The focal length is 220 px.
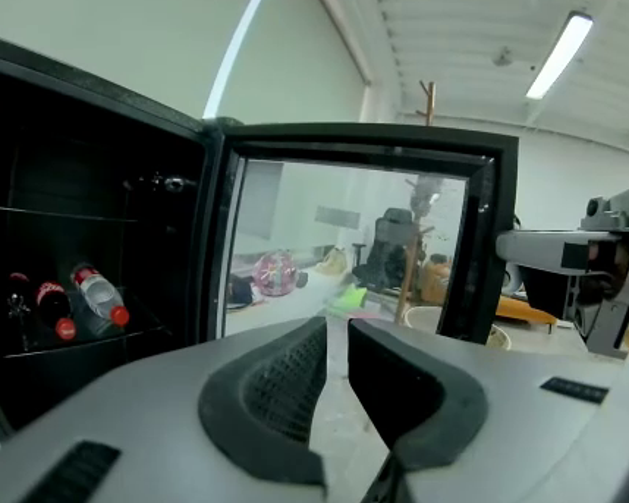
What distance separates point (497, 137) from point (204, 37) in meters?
1.13

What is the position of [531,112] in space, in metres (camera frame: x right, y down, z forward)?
(2.917, -1.739, 1.768)

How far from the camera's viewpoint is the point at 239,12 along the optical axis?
66.8 centimetres

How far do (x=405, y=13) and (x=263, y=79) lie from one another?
5.467 feet

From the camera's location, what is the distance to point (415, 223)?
0.641ft

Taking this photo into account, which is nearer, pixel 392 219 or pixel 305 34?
pixel 392 219

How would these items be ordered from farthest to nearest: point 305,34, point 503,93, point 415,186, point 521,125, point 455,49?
point 521,125 > point 503,93 > point 455,49 > point 305,34 > point 415,186

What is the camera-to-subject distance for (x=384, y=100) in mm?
2198

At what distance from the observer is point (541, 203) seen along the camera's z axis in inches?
88.18

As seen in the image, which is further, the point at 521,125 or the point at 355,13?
the point at 521,125

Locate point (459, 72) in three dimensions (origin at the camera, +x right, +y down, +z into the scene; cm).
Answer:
(172.2, -207.1, 175.3)

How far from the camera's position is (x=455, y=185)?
0.565 ft

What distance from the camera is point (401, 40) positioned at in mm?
1560

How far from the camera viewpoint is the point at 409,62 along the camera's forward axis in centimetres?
187.1

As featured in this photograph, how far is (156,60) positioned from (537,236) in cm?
108.9

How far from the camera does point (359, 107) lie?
2.11 metres

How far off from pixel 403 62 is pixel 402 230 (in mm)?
2951
